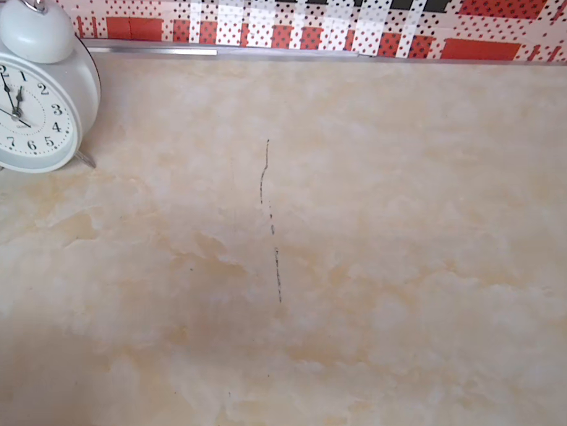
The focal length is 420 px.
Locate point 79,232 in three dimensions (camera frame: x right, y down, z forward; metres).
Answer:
(-0.168, 0.014, 0.317)

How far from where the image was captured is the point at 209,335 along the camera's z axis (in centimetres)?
29.1

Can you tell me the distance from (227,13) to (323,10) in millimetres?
98

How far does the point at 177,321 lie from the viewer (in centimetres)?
29.2

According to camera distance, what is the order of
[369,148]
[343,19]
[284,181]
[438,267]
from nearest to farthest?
[438,267]
[284,181]
[369,148]
[343,19]

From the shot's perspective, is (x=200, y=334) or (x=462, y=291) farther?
(x=462, y=291)

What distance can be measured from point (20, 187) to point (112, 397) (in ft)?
0.650

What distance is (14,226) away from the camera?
309mm

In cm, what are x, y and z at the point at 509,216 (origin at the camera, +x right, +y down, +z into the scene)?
(16.8, 0.6, 38.4)

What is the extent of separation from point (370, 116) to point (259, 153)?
0.110 m

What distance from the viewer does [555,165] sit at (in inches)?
16.50

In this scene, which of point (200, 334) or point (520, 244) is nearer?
point (200, 334)

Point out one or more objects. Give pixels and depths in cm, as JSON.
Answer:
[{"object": "marbled table", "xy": [413, 275], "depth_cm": 34.3}]

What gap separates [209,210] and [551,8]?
0.364 meters

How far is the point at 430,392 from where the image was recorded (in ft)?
0.975

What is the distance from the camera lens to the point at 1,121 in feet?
0.965

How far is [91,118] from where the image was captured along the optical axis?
0.320 meters

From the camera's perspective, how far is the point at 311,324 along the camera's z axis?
0.308m
